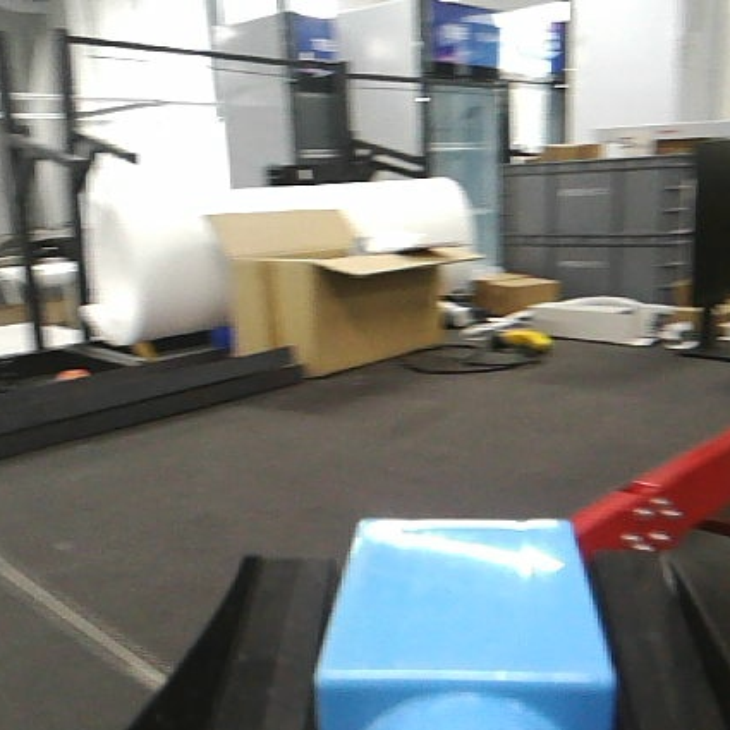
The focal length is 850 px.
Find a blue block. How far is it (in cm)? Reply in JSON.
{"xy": [464, 677], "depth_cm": 9.1}
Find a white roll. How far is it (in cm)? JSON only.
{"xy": [158, 265], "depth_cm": 195.8}
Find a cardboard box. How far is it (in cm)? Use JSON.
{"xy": [349, 310], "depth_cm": 190.3}
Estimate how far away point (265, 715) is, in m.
0.09
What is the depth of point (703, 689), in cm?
9.7
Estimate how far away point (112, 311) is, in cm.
210.6
